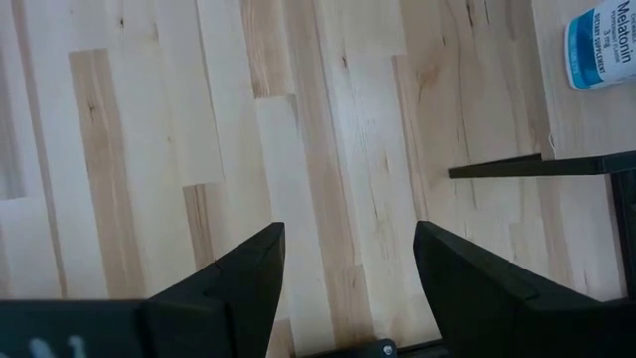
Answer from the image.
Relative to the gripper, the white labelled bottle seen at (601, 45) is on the right.
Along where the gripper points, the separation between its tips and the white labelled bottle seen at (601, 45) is 4 in.
